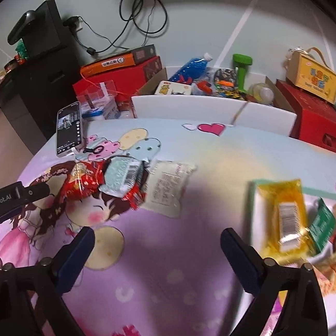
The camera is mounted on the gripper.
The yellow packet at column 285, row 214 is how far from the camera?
About 130 mm

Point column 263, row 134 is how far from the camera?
About 287 mm

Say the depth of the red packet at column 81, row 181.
About 213 mm

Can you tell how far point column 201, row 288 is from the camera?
About 135 mm

